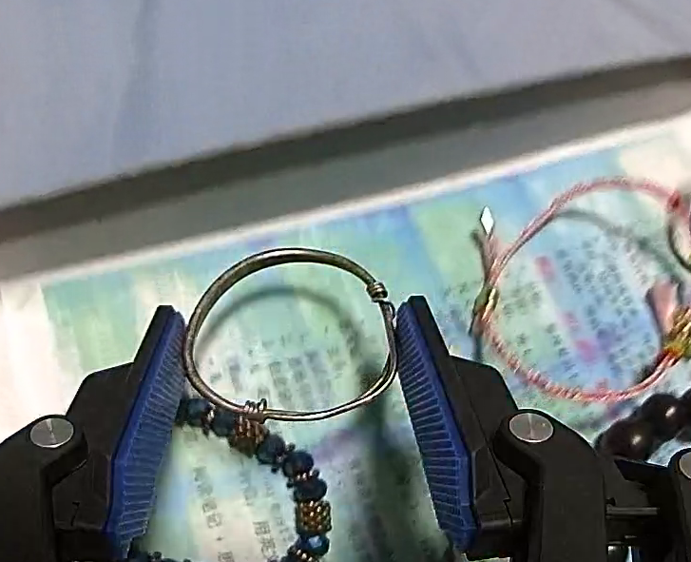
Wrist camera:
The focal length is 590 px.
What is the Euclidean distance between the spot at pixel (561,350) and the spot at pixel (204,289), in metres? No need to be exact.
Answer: 0.10
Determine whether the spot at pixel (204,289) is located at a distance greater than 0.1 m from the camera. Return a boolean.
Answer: true
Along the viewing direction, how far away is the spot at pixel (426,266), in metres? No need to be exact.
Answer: 0.16
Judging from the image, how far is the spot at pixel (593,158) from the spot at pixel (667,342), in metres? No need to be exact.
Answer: 0.07
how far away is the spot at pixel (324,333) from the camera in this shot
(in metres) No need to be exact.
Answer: 0.15
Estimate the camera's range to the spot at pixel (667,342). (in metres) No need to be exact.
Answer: 0.16
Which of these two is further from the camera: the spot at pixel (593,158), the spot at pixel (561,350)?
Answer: spot at pixel (593,158)
